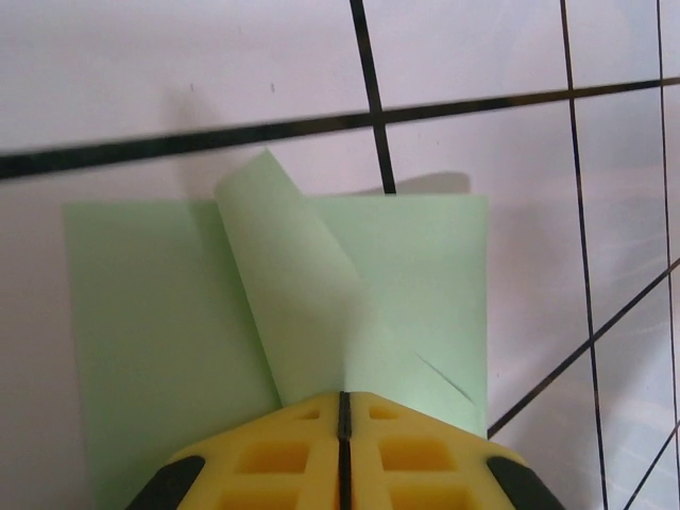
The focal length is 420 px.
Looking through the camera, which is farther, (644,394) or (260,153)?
(644,394)

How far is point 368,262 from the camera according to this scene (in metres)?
0.10

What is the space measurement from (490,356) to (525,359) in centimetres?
2.1

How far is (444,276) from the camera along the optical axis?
116 mm

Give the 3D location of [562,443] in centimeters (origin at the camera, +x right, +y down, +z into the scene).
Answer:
(8.9, 7.3, 16.4)

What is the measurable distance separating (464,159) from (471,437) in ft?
0.26

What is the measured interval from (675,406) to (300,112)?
0.29 m

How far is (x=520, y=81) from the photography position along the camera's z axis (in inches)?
5.30

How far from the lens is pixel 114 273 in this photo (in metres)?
0.07

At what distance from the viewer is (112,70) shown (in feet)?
0.22

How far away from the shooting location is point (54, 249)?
6.2 centimetres

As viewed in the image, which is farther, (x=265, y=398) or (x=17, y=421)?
(x=265, y=398)

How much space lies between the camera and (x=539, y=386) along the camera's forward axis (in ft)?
0.49

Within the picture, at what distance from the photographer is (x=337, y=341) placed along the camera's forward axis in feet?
0.32

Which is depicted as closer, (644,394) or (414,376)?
(414,376)

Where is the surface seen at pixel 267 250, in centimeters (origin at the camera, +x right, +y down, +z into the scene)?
(-1.4, -0.1, 8.4)

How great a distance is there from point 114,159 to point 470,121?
0.308 ft

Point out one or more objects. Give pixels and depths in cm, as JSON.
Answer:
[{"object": "flat paper", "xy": [149, 319], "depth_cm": 7.1}]
